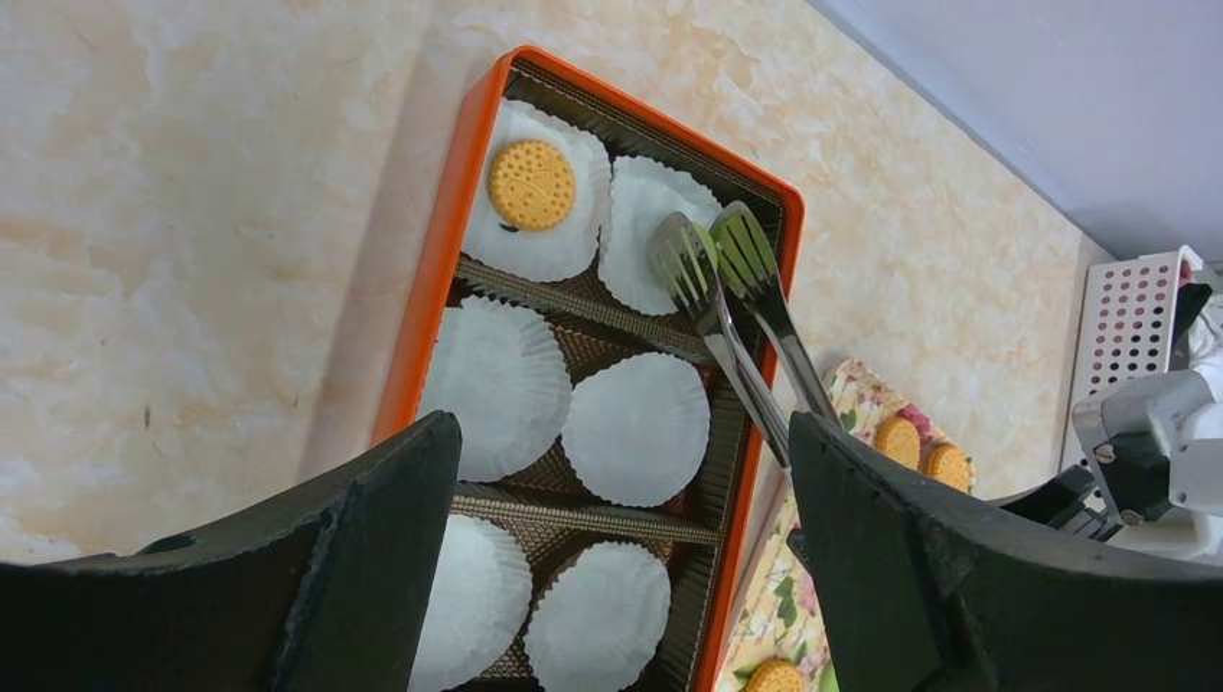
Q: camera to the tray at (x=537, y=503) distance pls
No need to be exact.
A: Roughly 31 centimetres
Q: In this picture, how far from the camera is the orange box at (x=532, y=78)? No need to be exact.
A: Roughly 30 centimetres
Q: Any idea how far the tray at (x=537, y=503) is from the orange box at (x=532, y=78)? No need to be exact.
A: Roughly 21 centimetres
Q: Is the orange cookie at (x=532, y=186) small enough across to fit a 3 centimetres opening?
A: No
